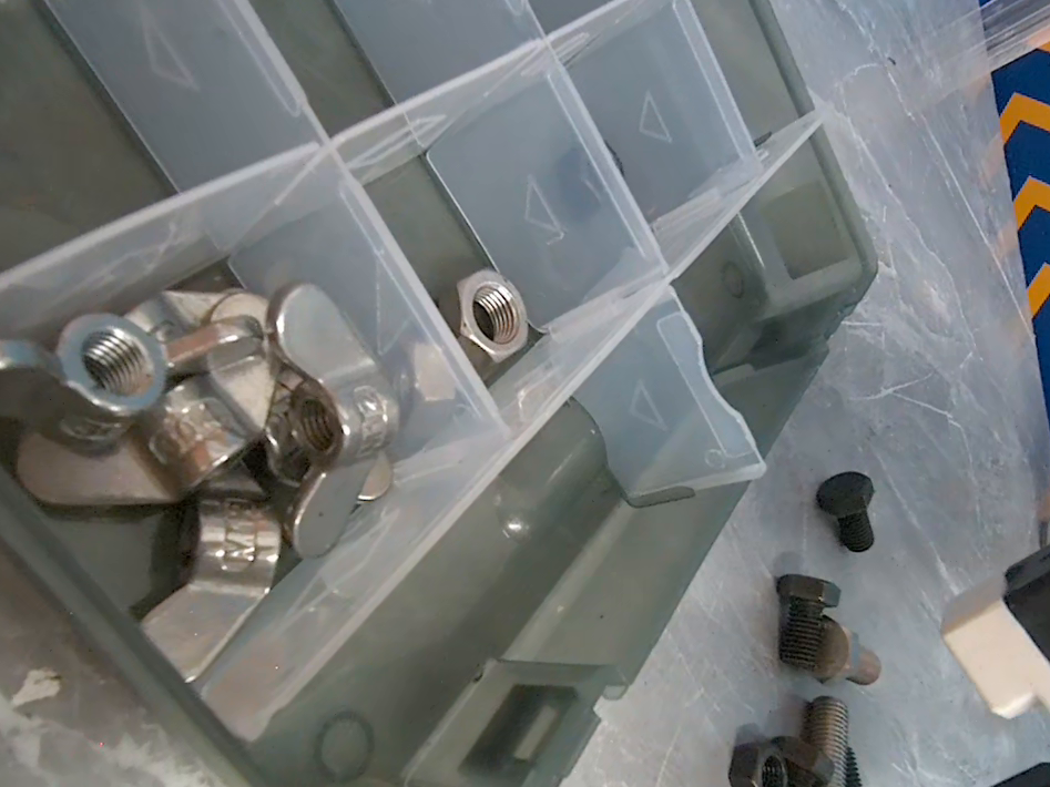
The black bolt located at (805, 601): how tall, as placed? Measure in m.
Around 0.020 metres.

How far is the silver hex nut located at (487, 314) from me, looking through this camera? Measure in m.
Around 0.218 metres.

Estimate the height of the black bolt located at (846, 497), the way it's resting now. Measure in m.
Around 0.018 metres.

